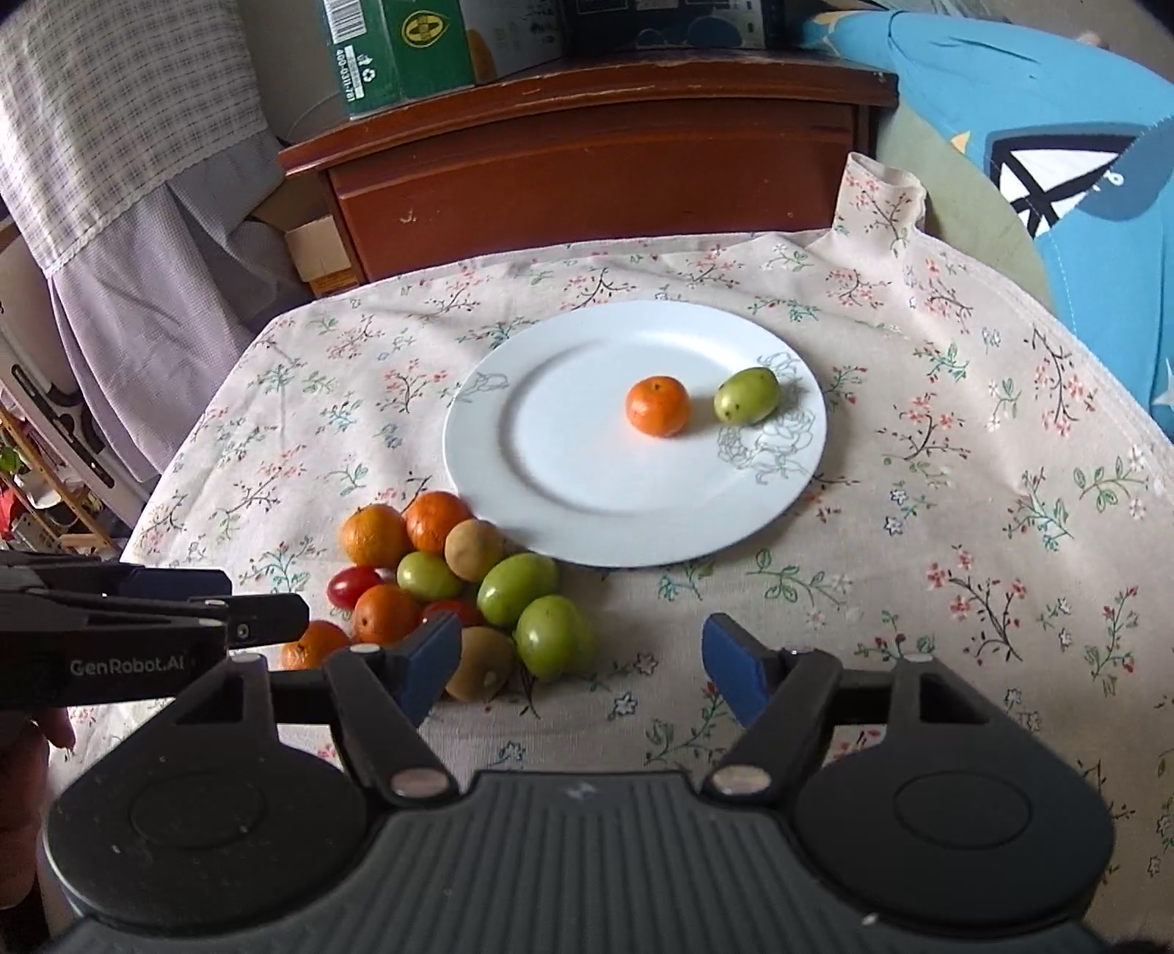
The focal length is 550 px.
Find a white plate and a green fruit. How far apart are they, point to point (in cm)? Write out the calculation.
White plate: pixel (544, 455), depth ≈ 28.3 cm
Green fruit: pixel (752, 395), depth ≈ 25.8 cm
Gap in the image plane ≈ 10.8 cm
Depth gap = 28.3 − 25.8 = 2.5 cm
Straight-line distance = √(gap in the image plane² + depth gap²) = √(10.8² + 2.5²) = 11.1 cm
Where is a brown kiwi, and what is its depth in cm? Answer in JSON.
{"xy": [486, 650], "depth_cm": 19.8}
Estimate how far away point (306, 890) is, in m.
0.036
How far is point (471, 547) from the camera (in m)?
0.226
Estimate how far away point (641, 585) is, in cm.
22.8
